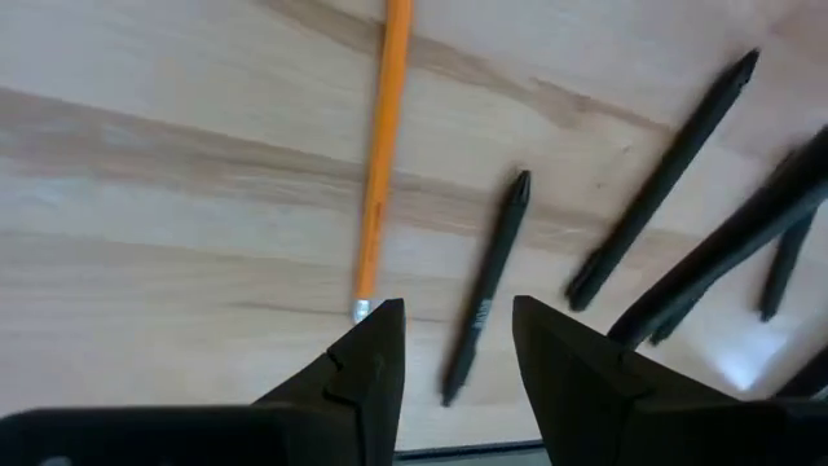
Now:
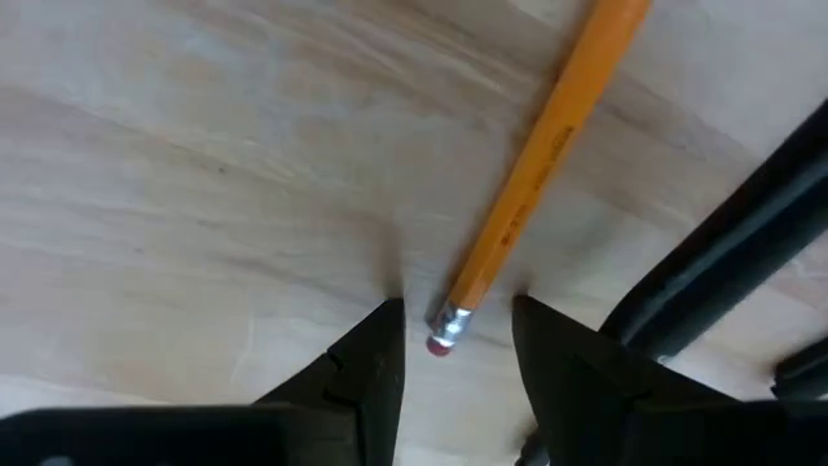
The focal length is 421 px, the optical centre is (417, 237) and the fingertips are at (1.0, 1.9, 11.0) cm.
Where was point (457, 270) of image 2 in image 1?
[355, 281]
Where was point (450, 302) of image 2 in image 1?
[355, 297]
